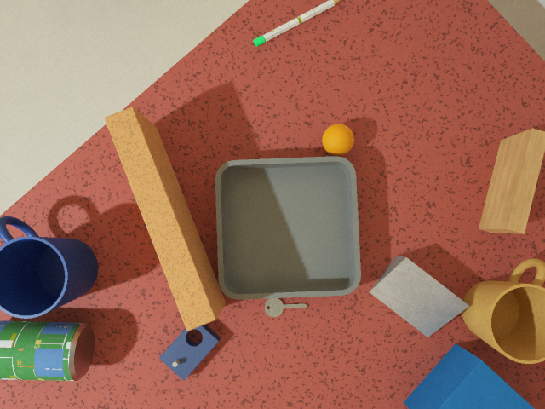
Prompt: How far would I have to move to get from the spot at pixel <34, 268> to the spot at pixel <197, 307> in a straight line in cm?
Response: 24

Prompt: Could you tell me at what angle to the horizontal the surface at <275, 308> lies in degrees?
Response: 0

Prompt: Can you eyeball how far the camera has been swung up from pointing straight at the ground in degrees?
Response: 3

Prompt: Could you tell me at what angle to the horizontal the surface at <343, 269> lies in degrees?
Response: 0

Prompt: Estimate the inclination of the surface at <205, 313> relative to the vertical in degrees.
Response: 90

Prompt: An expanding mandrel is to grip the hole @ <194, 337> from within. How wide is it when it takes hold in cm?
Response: 2

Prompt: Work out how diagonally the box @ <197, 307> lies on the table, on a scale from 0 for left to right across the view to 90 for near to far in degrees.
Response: 68

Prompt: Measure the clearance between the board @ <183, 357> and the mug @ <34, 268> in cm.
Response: 12

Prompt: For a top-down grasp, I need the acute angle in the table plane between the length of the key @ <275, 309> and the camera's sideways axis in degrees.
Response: 2

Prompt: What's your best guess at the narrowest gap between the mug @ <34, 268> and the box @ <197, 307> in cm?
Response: 10

